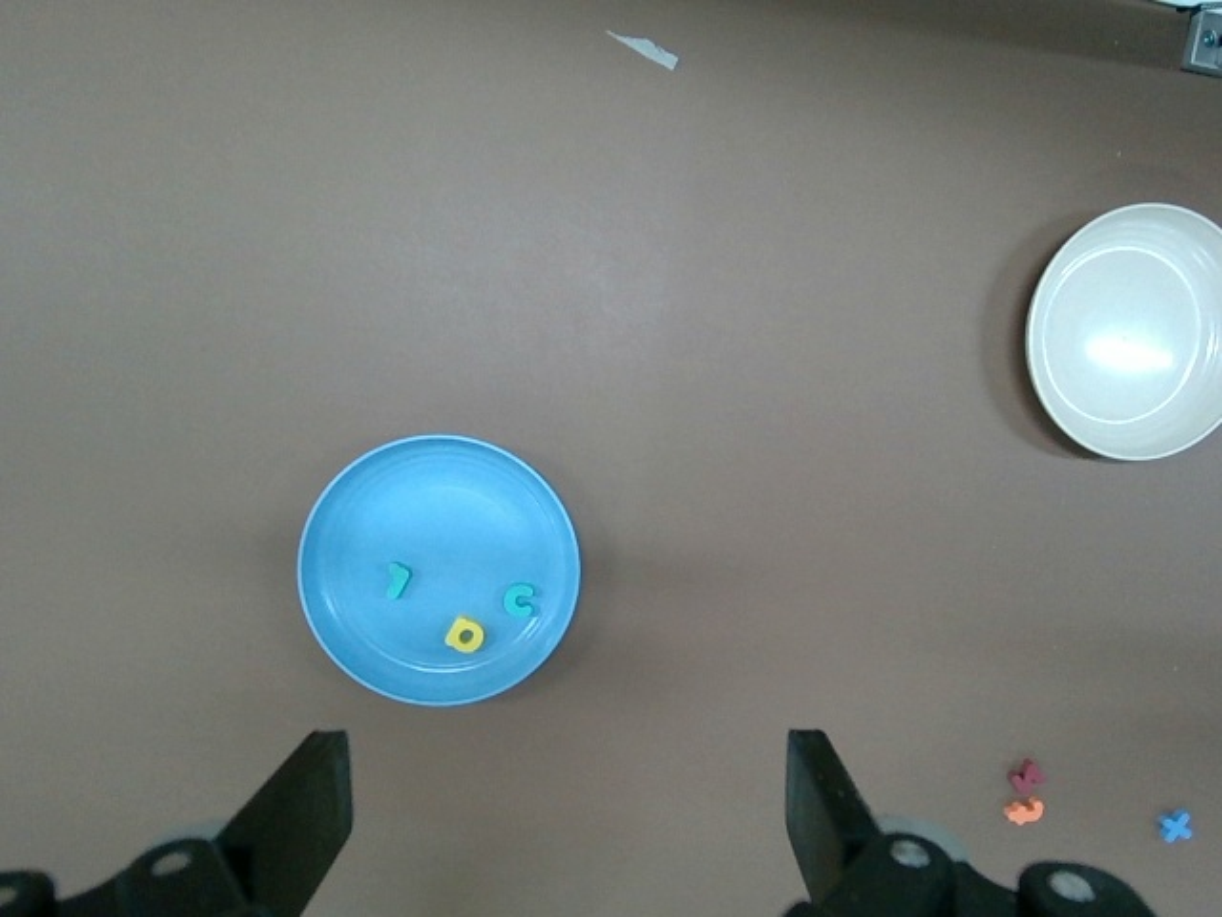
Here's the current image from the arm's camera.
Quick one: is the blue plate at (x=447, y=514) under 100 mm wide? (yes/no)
No.
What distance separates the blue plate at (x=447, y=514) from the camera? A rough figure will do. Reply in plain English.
Measured from the camera, the blue plate at (x=447, y=514) is 544 mm away.
